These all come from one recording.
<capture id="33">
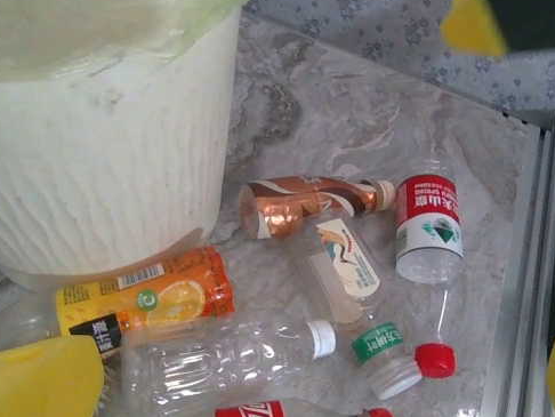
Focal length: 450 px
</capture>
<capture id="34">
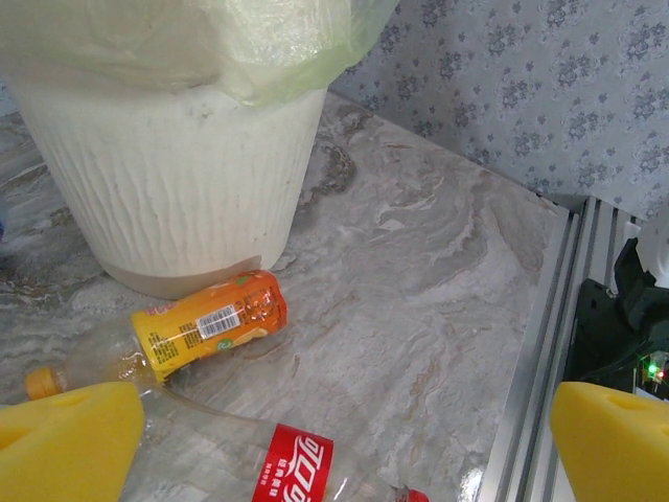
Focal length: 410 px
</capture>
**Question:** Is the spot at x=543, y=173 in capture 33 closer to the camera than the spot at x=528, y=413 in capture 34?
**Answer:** no

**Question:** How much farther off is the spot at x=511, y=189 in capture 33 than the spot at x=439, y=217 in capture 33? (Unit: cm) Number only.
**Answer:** 12.1

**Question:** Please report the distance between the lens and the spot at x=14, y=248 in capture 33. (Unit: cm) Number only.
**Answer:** 32.7

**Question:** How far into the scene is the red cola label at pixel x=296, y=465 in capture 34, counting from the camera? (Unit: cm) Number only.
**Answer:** 27.9

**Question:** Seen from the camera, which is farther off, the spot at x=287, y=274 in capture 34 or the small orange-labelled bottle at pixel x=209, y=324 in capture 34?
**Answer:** spot at x=287, y=274 in capture 34

